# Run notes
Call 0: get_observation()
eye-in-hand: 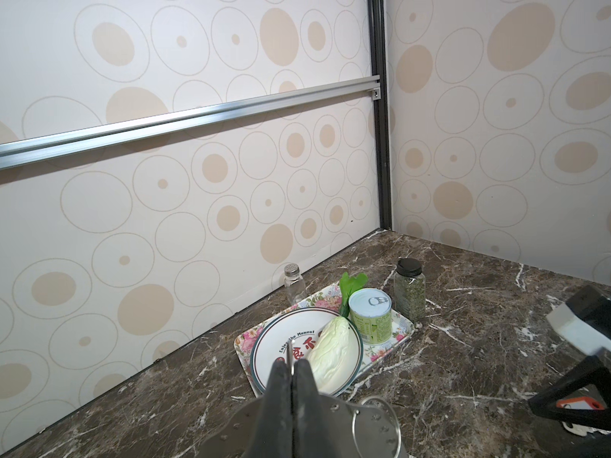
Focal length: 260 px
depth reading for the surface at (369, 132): 824 millimetres
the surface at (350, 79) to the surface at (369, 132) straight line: 175 millimetres
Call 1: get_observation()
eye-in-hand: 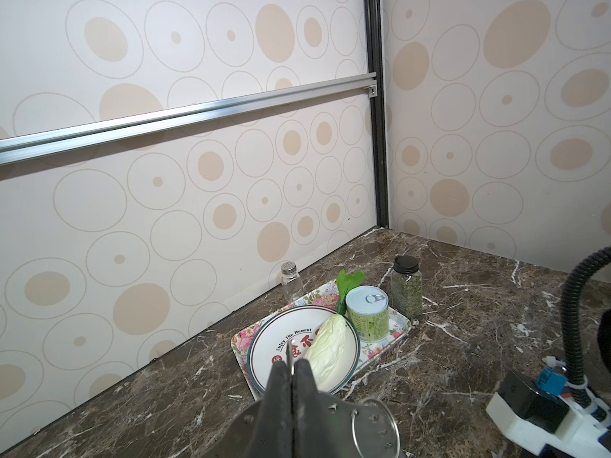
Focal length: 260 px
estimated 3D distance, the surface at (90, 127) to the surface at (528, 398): 611 millimetres
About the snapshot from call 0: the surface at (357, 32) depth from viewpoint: 716 millimetres
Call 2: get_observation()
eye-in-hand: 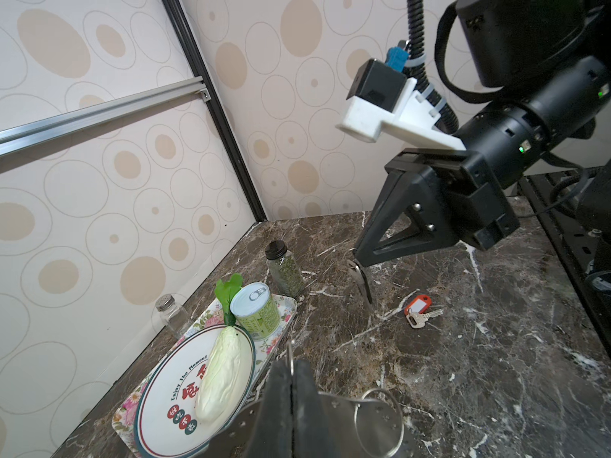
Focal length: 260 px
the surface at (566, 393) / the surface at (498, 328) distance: 80 millimetres
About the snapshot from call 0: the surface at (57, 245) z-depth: 411 millimetres
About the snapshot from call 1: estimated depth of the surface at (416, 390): 384 millimetres
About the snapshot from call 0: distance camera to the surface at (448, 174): 735 millimetres
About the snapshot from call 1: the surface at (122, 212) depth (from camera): 460 millimetres
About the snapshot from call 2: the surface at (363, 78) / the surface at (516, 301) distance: 368 millimetres
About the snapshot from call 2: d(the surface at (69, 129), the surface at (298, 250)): 509 millimetres
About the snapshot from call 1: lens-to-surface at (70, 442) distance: 384 millimetres
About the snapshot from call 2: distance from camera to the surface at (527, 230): 471 millimetres
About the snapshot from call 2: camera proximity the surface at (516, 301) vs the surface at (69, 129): the surface at (516, 301)
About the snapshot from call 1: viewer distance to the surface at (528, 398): 215 millimetres
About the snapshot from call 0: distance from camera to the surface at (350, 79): 699 millimetres
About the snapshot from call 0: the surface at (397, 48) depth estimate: 725 millimetres
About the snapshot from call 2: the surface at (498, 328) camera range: 349 millimetres
